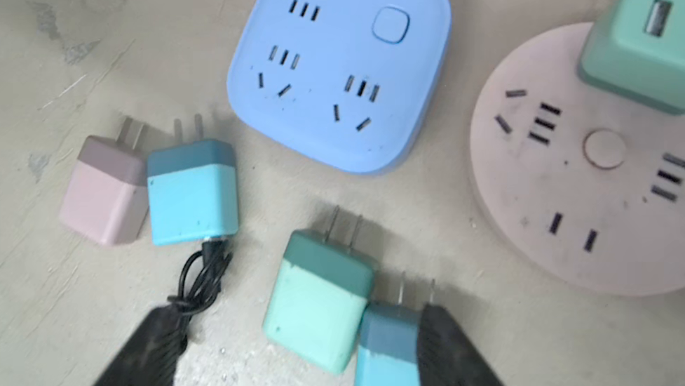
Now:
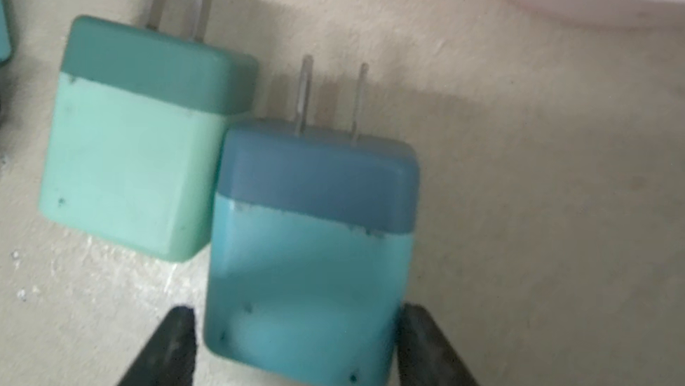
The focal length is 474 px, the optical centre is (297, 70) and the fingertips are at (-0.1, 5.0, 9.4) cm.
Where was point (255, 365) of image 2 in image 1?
out of view
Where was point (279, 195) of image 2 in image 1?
[392, 350]
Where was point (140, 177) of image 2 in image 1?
[322, 325]
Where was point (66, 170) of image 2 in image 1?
[281, 313]
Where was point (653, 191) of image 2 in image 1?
[596, 381]
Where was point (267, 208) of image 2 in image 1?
[386, 356]
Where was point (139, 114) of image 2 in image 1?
[325, 290]
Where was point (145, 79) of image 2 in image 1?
[330, 273]
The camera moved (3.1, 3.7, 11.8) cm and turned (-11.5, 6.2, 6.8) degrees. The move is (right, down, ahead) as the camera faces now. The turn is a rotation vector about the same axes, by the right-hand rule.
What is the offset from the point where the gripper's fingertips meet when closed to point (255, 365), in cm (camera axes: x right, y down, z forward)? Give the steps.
Same point in image 1: out of view, so can't triangulate
Estimated depth ~ 9.6 cm
Right of the camera ~ -0.8 cm
Down from the camera ~ 5.6 cm
From the fingertips = (right, down, depth) - fingertips = (-0.8, 5.6, 9.6) - (-0.1, 5.0, 9.4) = (-0.7, 0.6, 0.2) cm
Between the fingers? yes
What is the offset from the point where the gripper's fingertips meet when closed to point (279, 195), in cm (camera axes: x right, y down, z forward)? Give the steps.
Same point in image 1: (392, 350)
Lens distortion: small
Corrected for the turn = (392, 350) rotated by (11.5, -6.2, -6.8) degrees = (357, 222)
Shift in x = 357 - 279 = 78 px
Pixels from centre = 357 - 297 = 60 px
Depth = (focal length * move right - pixels from centre * move ahead) / shift = (474 * 3.1 - 60 * 11.8) / 78 = (1469.4 - 708) / 78 = 761.4 / 78 = 9.8 cm
Right of the camera ~ -0.4 cm
Down from the camera ~ 2.4 cm
From the fingertips = (right, down, depth) - fingertips = (-0.4, 2.4, 9.8) - (-0.1, 5.0, 9.4) = (-0.3, -2.6, 0.4) cm
Between the fingers? no
